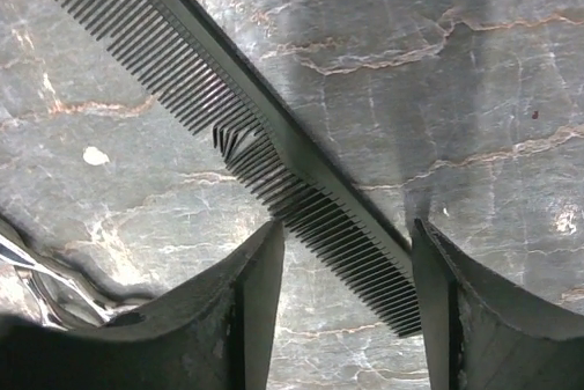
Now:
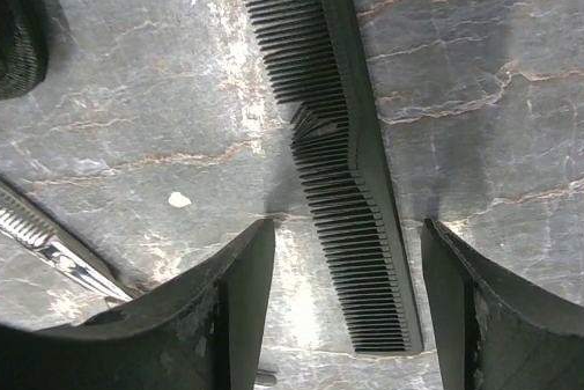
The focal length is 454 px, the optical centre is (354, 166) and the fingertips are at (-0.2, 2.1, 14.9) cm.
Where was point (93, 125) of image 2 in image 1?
out of view
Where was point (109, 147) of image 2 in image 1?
[10, 93]
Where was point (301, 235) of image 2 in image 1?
[232, 198]
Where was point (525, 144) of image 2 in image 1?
[468, 101]
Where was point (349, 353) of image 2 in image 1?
[288, 327]
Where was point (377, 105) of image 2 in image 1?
[311, 53]
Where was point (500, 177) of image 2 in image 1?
[442, 137]
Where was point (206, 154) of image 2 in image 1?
[123, 104]
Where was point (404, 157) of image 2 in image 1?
[340, 113]
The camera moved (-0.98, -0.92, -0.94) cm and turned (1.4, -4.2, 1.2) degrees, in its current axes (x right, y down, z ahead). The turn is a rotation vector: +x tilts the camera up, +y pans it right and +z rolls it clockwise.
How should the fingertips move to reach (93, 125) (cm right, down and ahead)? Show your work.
Match in image 1: out of view, so can't triangulate
Estimated depth ≈ 13.8 cm
Right of the camera = (x - centre x) · depth / focal length = (93 - 354) · 13.8 / 454 = -7.9 cm
Down from the camera = (y - centre y) · depth / focal length = (125 - 166) · 13.8 / 454 = -1.2 cm
Offset = (right, down, depth) - fingertips = (-7.9, -1.2, 13.8) - (-0.2, 2.1, 14.9) = (-7.7, -3.3, -1.1) cm
If I closed now, would that point be between the fingertips? no
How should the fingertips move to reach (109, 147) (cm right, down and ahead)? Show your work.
Match in image 1: (10, 93)
Lens distortion: small
Corrected for the turn = (10, 93) rotated by (-1.4, 4.2, -1.2) degrees = (59, 114)
Shift in x = 59 - 109 = -50 px
Pixels from centre = 59 - 354 = -295 px
Depth = (focal length · move right - pixels from centre · move ahead) / shift = (454 · (-0.98) - (-295) · (-0.94)) / (-50) = (-444.92 - 277.3) / (-50) = -722.22 / (-50) = 14.4 cm
Right of the camera = (x - centre x) · depth / focal length = (109 - 354) · 14.4 / 454 = -7.8 cm
Down from the camera = (y - centre y) · depth / focal length = (147 - 166) · 14.4 / 454 = -0.6 cm
Offset = (right, down, depth) - fingertips = (-7.8, -0.6, 14.4) - (-0.2, 2.1, 14.9) = (-7.6, -2.7, -0.5) cm
If I closed now, would that point be between the fingertips? no
